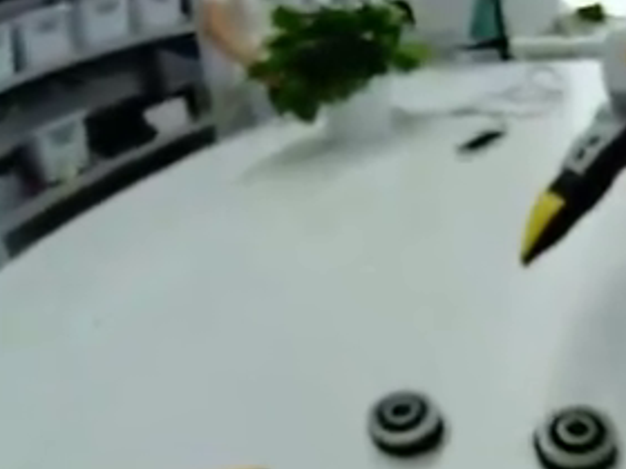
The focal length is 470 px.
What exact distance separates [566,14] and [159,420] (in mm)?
4504

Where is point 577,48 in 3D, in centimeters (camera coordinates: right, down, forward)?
(176.6, -136.6, 278.3)

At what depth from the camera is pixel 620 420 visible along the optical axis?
209mm

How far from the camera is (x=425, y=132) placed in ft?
3.002

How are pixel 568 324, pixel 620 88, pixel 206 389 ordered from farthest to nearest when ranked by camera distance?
pixel 206 389, pixel 568 324, pixel 620 88

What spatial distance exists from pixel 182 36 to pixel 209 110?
0.517m

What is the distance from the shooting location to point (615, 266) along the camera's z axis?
0.339 metres

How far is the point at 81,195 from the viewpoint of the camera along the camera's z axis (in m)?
2.415

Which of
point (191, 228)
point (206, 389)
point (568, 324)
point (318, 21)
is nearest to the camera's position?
point (568, 324)

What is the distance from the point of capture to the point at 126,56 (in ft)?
8.484

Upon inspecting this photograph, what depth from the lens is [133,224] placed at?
0.860 m

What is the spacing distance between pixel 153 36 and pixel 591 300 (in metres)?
2.446

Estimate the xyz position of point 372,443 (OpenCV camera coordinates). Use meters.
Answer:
(0.029, 0.122, 0.260)

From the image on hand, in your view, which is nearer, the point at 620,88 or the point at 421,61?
the point at 620,88

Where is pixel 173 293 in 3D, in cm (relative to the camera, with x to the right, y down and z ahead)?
(-16.5, 6.4, 53.2)

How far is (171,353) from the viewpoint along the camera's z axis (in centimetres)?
41.7

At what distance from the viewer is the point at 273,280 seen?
491 mm

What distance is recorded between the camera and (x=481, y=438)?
23.7 cm

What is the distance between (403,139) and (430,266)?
20.29 inches

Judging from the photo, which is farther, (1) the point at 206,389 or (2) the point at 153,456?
(1) the point at 206,389

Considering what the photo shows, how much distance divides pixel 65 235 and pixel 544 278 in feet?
3.150

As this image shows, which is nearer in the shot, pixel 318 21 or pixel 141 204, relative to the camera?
pixel 318 21

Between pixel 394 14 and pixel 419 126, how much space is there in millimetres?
248
